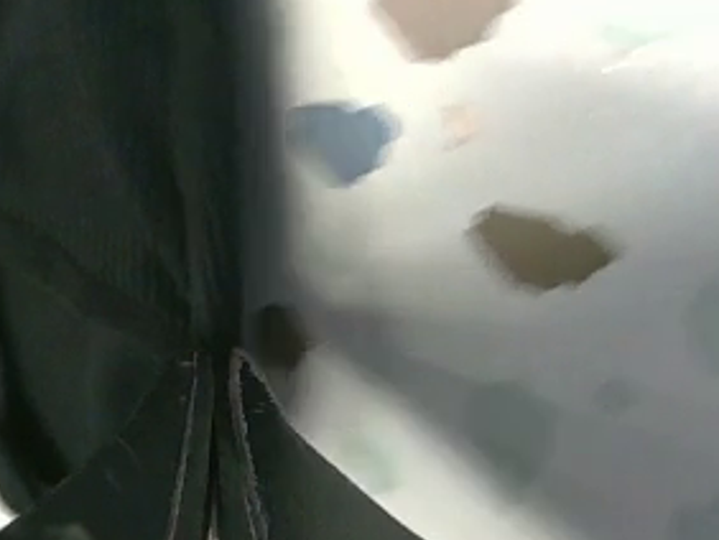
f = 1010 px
The depth of pixel column 381, row 490 exceeds that of pixel column 659, row 261 by 5.2 cm.
Measured from the camera, pixel column 625, row 222 is 11.3 cm away.
Of pixel column 39, row 340 and pixel column 562, row 36, the more remote from the camera is pixel column 39, row 340.
Of pixel column 34, row 253 and pixel column 286, row 77, the one in front from the camera's view is pixel column 286, row 77.
